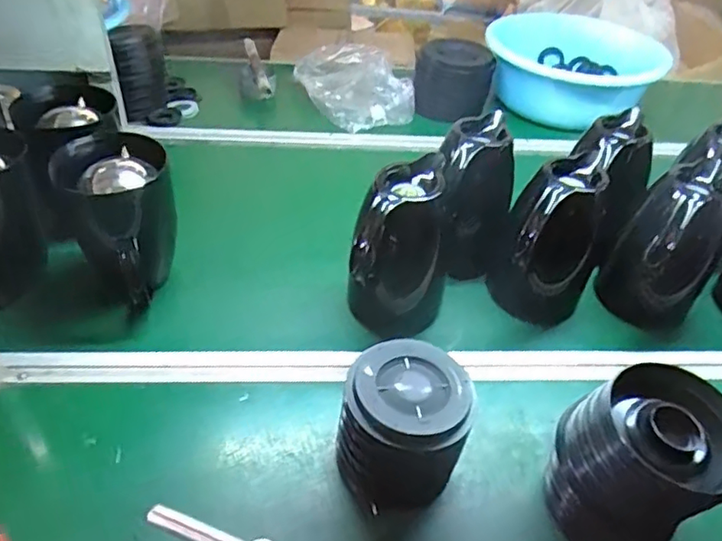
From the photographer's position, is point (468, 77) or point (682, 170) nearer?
point (682, 170)

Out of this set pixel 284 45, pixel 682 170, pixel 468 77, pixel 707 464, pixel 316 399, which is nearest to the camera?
pixel 707 464

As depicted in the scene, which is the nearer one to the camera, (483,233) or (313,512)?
(313,512)

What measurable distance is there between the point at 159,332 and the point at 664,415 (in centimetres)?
56.3

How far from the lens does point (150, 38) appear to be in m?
0.993

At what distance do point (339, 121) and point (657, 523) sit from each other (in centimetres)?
87.7

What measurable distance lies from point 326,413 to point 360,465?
0.070 metres

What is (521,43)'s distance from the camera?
52.22 inches

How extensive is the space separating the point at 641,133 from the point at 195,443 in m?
0.721

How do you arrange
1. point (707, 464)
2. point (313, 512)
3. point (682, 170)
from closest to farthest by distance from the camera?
point (707, 464)
point (313, 512)
point (682, 170)

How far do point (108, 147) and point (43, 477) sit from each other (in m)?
0.381

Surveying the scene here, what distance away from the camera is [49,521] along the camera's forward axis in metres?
0.551

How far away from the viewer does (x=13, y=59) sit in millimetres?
929

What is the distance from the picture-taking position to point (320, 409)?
645 mm

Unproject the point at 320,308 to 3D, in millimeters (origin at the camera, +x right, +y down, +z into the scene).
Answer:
(-54, 51, 775)

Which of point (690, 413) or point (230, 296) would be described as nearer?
point (690, 413)

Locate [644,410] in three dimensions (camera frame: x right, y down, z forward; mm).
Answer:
(249, 124, 509)

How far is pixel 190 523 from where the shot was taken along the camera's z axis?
48.7 centimetres

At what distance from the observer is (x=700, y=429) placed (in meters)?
0.491

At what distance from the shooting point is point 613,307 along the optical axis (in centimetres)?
81.9

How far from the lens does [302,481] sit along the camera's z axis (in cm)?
59.1

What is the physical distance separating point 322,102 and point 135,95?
36.6cm

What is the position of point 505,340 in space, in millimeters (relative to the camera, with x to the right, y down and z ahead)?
(195, 94, 779)
